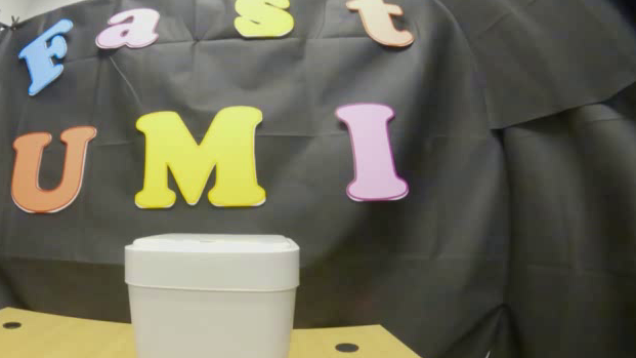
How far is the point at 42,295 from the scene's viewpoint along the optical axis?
65.3cm

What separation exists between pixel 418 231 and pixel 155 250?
722 millimetres

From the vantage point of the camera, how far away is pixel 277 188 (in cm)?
85.4

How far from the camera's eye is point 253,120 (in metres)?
0.88

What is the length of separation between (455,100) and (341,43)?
1.297 ft

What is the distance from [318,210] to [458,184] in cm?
43.0

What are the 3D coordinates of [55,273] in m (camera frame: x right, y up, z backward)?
(-0.740, -0.288, -0.676)

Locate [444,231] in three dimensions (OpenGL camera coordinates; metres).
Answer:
(0.370, -0.144, -0.872)

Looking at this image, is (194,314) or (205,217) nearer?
(194,314)

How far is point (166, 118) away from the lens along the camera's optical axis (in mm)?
844

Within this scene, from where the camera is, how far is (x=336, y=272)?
2.709 ft

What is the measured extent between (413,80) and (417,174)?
322 millimetres

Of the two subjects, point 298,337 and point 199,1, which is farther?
point 199,1

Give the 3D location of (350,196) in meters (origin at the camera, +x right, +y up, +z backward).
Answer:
(0.086, -0.048, -0.848)

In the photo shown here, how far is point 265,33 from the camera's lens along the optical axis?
966mm

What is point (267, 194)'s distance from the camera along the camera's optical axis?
2.780ft

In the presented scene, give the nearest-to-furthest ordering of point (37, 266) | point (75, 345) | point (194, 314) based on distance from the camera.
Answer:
1. point (194, 314)
2. point (75, 345)
3. point (37, 266)

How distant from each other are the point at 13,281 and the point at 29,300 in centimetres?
8.9

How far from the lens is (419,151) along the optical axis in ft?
2.95

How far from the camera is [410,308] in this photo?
83.5 cm

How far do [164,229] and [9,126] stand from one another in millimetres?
718

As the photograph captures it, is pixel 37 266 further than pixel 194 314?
Yes

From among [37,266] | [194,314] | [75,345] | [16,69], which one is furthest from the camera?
[16,69]
